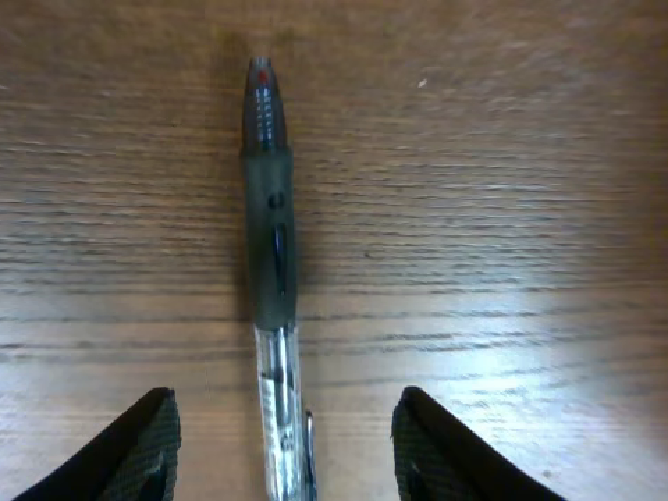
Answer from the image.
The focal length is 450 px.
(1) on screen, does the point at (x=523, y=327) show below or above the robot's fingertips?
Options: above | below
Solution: above
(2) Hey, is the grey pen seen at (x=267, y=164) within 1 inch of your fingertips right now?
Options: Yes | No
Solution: No
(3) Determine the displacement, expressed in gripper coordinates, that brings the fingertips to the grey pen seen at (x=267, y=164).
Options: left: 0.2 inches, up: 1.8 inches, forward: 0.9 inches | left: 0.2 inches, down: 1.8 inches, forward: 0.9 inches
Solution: left: 0.2 inches, up: 1.8 inches, forward: 0.9 inches
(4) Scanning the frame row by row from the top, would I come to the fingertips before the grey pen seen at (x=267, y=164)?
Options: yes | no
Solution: no
